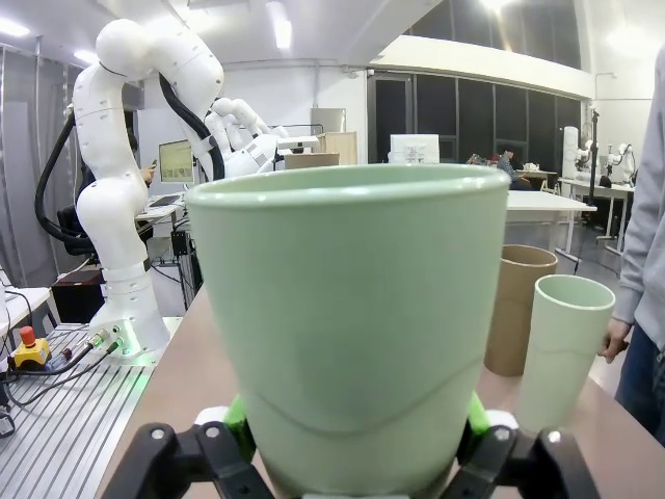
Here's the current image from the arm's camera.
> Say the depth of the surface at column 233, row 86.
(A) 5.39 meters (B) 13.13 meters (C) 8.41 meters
A
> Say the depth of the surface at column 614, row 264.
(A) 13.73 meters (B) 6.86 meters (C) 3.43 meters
C
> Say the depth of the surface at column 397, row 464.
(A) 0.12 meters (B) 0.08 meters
B
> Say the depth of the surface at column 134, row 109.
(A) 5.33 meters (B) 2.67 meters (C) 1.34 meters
A
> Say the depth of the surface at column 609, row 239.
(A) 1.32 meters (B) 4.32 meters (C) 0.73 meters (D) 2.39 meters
B
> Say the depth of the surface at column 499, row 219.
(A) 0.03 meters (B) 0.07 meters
B
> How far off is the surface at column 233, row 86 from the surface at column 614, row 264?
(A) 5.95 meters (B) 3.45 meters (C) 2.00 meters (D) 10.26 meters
A
